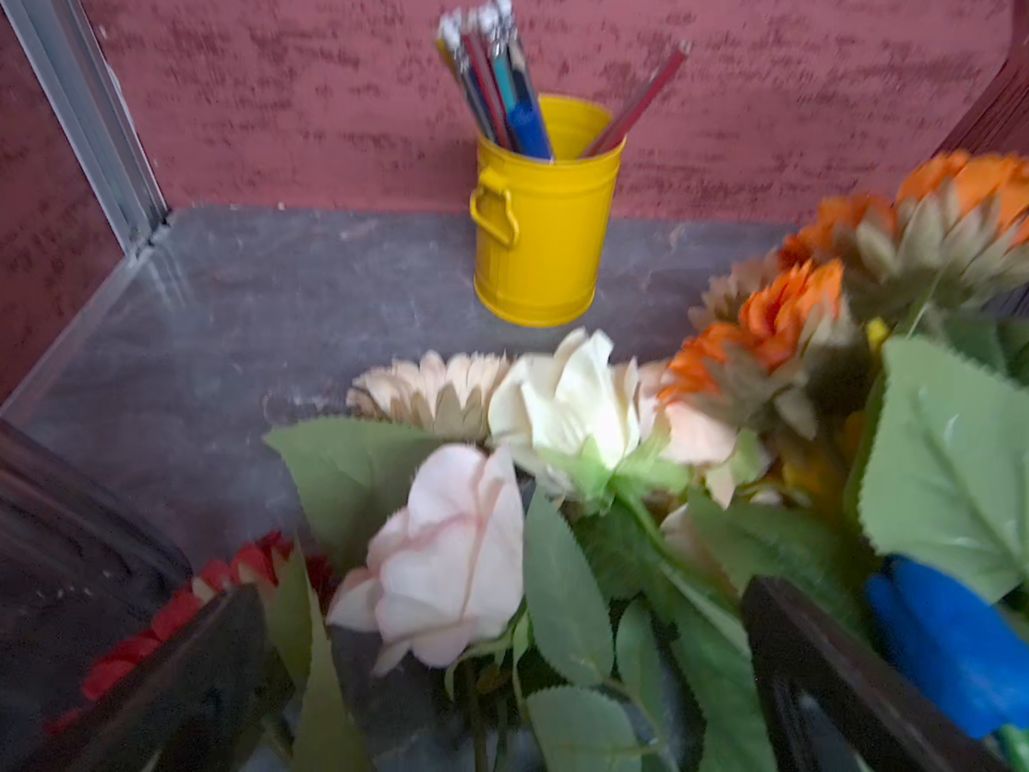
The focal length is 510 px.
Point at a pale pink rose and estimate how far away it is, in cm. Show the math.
Pixel: (452, 550)
Edges: (383, 525), (515, 613)
Apparent size = √((515 − 383)² + (613 − 525)²) = 159 px
Physical size ≈ 5.1 cm
Distance = focal length × physical size ÷ apparent size = 510 × 5.1 ÷ 159 = 16.4 cm
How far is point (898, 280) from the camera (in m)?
0.196
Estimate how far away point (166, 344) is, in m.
0.322
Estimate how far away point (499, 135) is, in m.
0.278
